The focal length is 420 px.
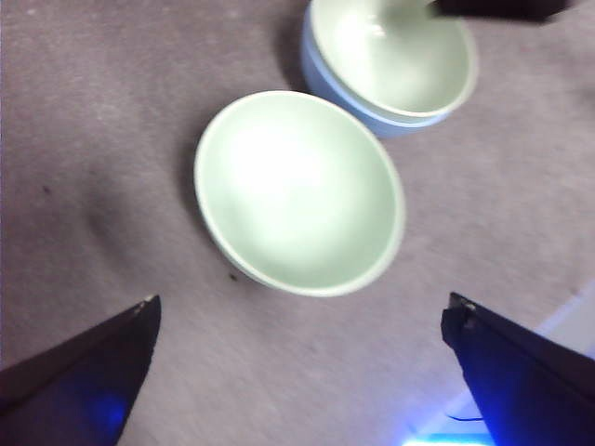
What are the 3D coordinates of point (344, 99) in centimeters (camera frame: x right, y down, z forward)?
(2.9, -9.1, 31.1)

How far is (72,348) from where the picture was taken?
0.281 feet

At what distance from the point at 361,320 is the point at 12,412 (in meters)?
0.268

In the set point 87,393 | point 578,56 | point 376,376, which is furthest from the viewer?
point 578,56

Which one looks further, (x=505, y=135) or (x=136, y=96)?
(x=505, y=135)

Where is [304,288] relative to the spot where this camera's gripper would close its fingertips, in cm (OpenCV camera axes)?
(0.0, 1.1, 11.0)

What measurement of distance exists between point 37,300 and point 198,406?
11.2 cm

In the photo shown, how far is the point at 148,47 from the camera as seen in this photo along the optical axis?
1.081 feet

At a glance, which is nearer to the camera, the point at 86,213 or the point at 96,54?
the point at 86,213

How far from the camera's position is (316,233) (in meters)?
0.311

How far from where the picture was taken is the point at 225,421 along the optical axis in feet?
0.843

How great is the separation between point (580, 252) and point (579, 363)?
1.348 feet

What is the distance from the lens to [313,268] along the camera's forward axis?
28.6cm

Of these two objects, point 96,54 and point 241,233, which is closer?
point 241,233

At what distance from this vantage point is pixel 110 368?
0.090 meters

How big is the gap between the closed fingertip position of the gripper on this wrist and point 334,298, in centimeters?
18.4

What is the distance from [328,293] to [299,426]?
0.094 m

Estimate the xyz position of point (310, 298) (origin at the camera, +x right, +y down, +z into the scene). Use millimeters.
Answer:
(5, 55, 307)

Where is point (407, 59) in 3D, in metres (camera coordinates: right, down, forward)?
(0.095, -0.152, 0.392)

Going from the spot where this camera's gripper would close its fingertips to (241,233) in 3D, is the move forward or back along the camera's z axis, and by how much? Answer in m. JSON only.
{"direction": "forward", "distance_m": 0.153}

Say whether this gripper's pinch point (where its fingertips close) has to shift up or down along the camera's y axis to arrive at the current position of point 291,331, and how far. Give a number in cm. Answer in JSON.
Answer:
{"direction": "down", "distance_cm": 4.8}

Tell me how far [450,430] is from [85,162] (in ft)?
1.038

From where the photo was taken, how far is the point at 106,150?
0.949 feet

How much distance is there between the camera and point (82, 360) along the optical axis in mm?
83

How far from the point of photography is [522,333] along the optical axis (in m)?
0.093

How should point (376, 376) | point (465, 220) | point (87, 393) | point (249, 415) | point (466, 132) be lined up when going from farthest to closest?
1. point (466, 132)
2. point (465, 220)
3. point (376, 376)
4. point (249, 415)
5. point (87, 393)

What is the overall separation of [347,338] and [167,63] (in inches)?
9.88
